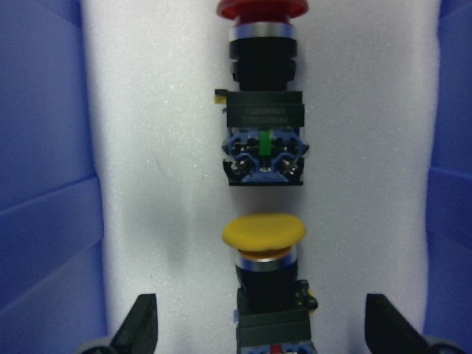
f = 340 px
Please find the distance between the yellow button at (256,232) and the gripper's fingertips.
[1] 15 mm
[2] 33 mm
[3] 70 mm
2
